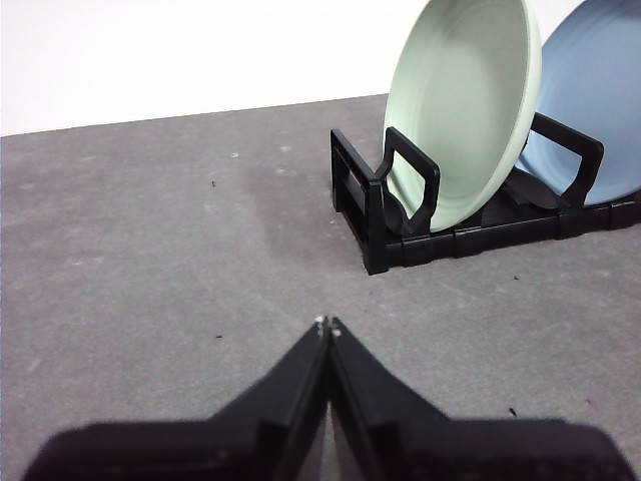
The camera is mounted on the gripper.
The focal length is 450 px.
**Question:** The spot at (497,24) is it farther from camera than the spot at (27,85)?
(a) Yes
(b) No
**Answer:** (b)

**Question:** The spot at (302,318) is it farther from camera than the spot at (391,381)?
(a) No
(b) Yes
**Answer:** (b)

**Question:** How far is the spot at (503,123) from me, looking through this camera?
(a) 0.491 m
(b) 0.312 m
(c) 0.773 m
**Answer:** (b)

**Question:** Find the distance between the spot at (294,311) and the camera.
(a) 1.169 m
(b) 0.320 m
(c) 0.168 m
(d) 0.612 m
**Answer:** (b)

